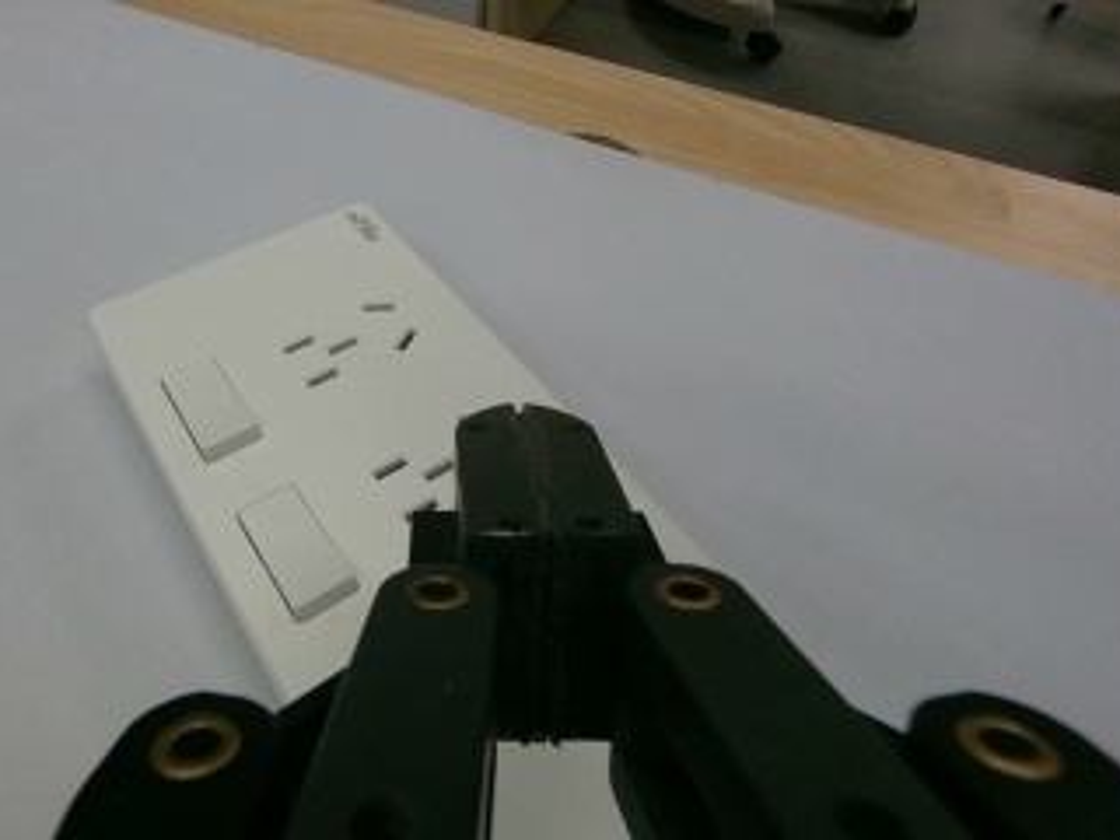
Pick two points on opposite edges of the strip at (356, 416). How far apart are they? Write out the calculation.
Actual span ~ 8.3 cm
Opposite edges: (182, 509), (497, 342)
Span in the image = sqrt((497 - 182)**2 + (509 - 342)**2) = 357 px
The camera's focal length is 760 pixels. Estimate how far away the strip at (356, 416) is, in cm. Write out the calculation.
Depth = focal length * actual span / span in the image = 760 * 8.3 / 357 = 17.7 cm
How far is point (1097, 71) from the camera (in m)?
1.56
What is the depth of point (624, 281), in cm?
23.9
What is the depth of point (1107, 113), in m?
1.46
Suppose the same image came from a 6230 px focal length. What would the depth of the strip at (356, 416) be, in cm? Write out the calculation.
Depth = focal length * actual span / span in the image = 6230 * 8.3 / 357 = 144.8 cm
